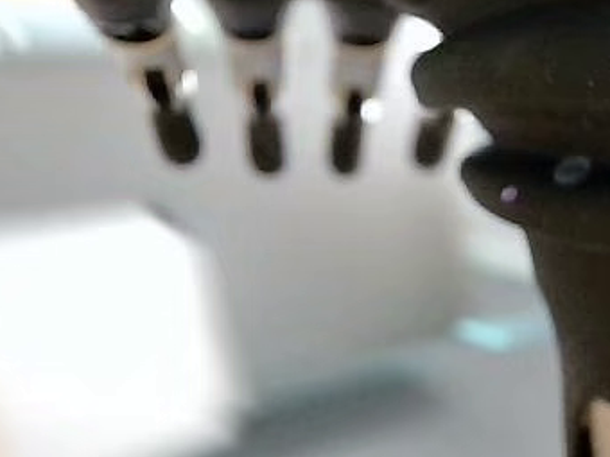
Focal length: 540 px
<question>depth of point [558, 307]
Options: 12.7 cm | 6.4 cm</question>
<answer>6.4 cm</answer>
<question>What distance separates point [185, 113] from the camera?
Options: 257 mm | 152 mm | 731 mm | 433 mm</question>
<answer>152 mm</answer>
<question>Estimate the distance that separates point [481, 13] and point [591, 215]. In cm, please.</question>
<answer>2.6 cm</answer>
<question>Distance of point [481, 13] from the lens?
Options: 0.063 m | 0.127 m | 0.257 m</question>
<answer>0.063 m</answer>
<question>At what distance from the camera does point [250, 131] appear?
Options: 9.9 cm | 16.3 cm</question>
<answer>16.3 cm</answer>
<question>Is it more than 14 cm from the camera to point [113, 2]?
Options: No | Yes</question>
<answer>No</answer>
